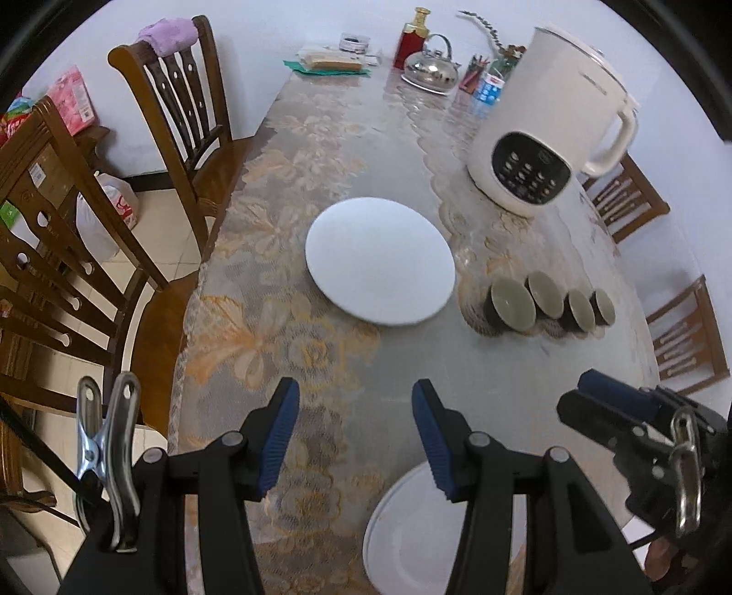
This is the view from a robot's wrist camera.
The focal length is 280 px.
Prompt: With axes x right, y up, z backward, give the vector in metres that goes from the camera to the cream electric kettle.
Response: 0.217, 0.185, -0.289

